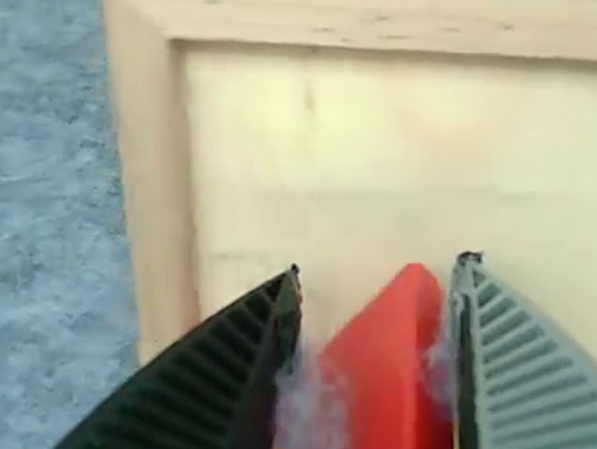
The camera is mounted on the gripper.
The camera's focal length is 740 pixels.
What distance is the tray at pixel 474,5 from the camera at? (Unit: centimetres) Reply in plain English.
The tray at pixel 474,5 lies at roughly 11.0 cm from the camera.
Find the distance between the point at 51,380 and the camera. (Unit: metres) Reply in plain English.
The point at 51,380 lies at roughly 0.156 m from the camera.
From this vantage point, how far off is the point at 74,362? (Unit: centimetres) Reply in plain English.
Looking through the camera, the point at 74,362 is about 15.3 cm away.
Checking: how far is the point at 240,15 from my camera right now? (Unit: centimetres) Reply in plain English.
The range from the camera to the point at 240,15 is 11.3 cm.
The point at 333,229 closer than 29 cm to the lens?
yes
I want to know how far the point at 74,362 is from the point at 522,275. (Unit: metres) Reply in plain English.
The direct distance between the point at 74,362 and the point at 522,275 works out to 0.089 m.
